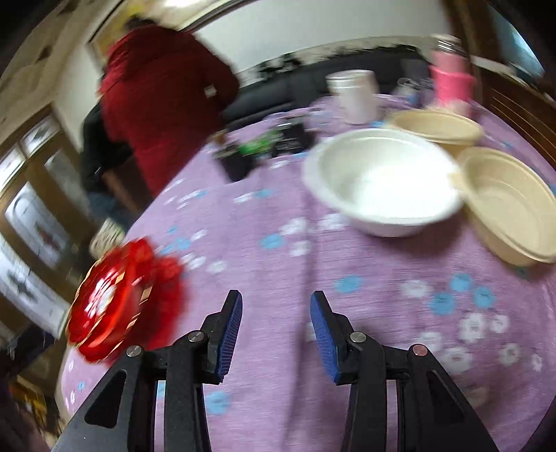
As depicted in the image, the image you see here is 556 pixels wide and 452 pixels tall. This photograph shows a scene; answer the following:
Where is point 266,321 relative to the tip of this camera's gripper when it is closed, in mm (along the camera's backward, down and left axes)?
(-44, 34, 8)

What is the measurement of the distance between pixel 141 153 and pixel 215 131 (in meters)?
0.302

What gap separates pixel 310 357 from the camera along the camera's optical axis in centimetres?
13.9

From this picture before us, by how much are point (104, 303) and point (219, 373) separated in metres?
0.241

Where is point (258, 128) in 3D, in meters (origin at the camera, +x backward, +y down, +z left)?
(-0.549, -0.315, 0.045)

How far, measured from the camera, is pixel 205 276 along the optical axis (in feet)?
0.783

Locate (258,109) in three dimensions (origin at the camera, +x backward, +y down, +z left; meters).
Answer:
(-1.257, -0.887, 0.112)

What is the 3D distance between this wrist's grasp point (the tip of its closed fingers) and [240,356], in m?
0.074

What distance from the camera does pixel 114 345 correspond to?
0.153m

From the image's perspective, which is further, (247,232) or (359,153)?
(247,232)

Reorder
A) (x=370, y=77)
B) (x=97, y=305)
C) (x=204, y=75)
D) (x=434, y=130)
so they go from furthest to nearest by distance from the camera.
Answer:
(x=204, y=75) → (x=370, y=77) → (x=434, y=130) → (x=97, y=305)

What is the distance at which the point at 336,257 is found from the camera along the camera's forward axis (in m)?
0.190

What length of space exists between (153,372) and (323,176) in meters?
0.196

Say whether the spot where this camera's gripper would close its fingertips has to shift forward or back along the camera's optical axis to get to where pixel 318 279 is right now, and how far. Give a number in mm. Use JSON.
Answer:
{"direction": "forward", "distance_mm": 53}

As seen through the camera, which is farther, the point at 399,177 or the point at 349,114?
the point at 349,114

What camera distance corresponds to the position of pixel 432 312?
0.120m

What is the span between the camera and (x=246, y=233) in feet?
0.857

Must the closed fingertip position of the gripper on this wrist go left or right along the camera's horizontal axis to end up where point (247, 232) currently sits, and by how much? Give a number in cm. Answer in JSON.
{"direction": "left", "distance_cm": 3.4}

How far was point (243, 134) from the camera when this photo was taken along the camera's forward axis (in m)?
0.570

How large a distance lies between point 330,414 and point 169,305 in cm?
21.0

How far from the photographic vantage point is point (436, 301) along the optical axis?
12.4cm

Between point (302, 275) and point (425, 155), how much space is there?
0.182 meters

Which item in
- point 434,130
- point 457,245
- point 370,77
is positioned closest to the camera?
point 457,245

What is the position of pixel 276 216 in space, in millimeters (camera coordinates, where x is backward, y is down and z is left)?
(-257, -28, -3)

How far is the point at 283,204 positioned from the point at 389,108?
35.1 centimetres

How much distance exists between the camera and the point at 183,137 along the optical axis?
25.46 inches

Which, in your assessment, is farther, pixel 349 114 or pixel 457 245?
pixel 349 114
